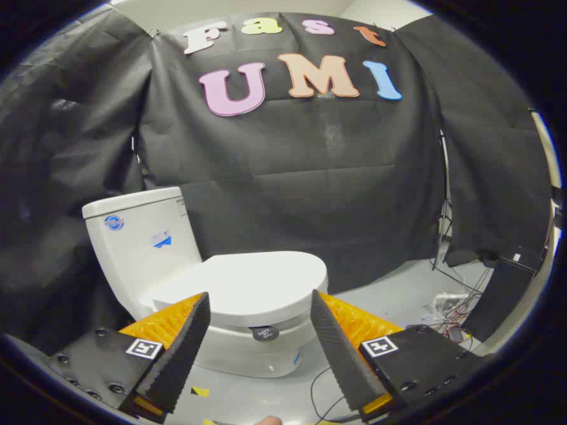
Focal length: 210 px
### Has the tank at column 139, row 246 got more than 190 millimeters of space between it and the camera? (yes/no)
yes

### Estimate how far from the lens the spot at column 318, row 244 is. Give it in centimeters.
90.5 centimeters

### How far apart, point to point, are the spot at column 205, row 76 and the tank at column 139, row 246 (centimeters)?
85.8 centimeters

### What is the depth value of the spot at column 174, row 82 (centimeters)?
68.4 centimeters

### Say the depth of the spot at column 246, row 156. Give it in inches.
31.5 inches

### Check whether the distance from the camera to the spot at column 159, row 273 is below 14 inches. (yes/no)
no

